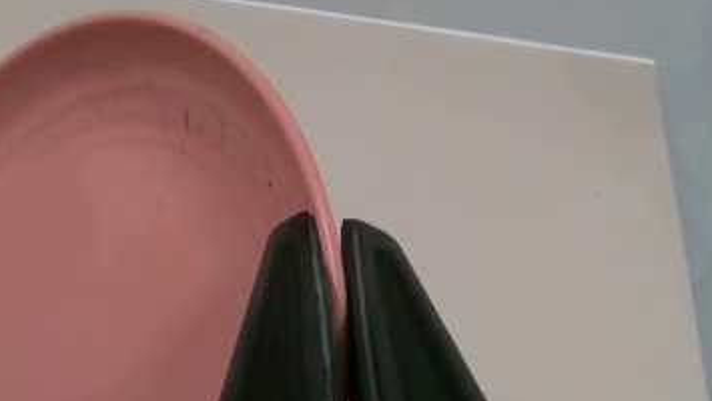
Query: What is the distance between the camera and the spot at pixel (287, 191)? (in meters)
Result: 0.13 m
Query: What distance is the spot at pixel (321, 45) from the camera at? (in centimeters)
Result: 70 cm
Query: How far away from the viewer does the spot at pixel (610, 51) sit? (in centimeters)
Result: 68 cm
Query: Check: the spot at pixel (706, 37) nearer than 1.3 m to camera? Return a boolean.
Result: true
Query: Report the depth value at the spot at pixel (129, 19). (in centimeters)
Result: 15 cm
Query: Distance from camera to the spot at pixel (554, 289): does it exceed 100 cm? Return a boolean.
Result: false
